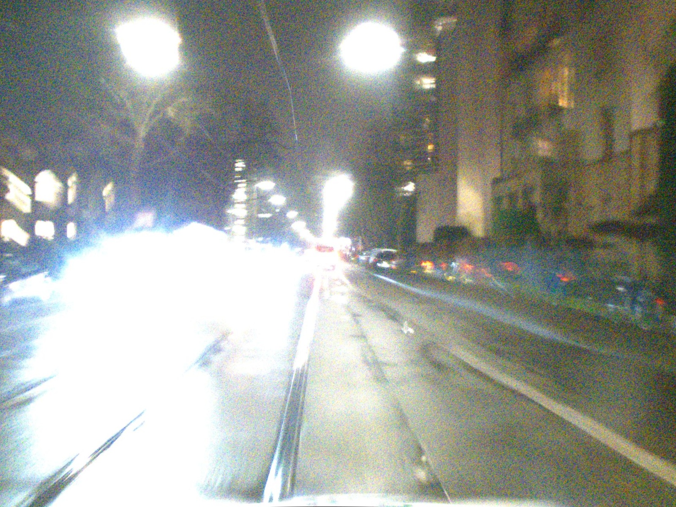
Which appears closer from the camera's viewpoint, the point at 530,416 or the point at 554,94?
the point at 530,416

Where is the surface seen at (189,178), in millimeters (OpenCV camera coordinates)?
(-11051, -5284, 50606)

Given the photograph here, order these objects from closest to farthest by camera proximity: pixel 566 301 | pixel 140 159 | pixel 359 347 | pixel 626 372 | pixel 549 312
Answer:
pixel 626 372
pixel 359 347
pixel 549 312
pixel 566 301
pixel 140 159

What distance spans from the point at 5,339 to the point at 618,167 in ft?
81.9

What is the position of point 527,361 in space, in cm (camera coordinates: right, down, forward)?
(259, 140, 940)

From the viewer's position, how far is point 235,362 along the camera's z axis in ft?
29.4

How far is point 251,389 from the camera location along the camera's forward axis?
24.0ft

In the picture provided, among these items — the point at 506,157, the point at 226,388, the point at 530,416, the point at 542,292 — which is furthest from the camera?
the point at 506,157

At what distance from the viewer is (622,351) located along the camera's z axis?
10.6 m

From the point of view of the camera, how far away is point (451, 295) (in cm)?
2111

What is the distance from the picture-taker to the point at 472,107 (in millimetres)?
61432

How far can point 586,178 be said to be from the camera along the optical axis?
32242 mm

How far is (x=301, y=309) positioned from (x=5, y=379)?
31.4 feet

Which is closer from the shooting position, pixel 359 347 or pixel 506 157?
pixel 359 347

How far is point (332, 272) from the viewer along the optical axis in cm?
5793

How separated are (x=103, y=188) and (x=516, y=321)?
51987mm

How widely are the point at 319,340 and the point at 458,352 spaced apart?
7.13 feet

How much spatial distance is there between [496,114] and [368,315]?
135 ft

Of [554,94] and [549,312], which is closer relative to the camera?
[549,312]

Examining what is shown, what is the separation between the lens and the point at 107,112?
3022 cm

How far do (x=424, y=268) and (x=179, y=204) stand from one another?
1893 cm

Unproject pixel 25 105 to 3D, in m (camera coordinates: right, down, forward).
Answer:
(-10.44, -4.71, 22.56)

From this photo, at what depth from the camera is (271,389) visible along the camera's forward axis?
24.0 ft
